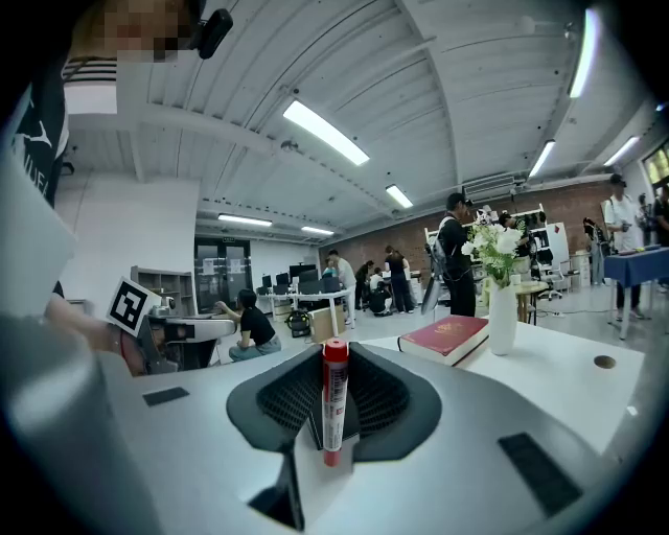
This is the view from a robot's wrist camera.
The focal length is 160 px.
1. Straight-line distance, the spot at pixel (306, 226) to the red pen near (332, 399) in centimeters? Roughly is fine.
463
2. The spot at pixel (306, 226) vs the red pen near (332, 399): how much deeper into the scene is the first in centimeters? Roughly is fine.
437
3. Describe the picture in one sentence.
A gripper holds a red-capped marker near a white table with a red book and a vase of white flowers, in a large room where several people are standing or working.
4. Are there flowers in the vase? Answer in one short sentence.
Yes, there are white flowers in the vase.
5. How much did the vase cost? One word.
Unknown
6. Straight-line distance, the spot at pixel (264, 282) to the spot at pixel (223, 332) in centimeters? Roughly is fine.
478
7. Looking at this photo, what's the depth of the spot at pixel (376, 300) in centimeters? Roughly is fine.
346
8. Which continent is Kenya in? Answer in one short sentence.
Kenya is in Africa.
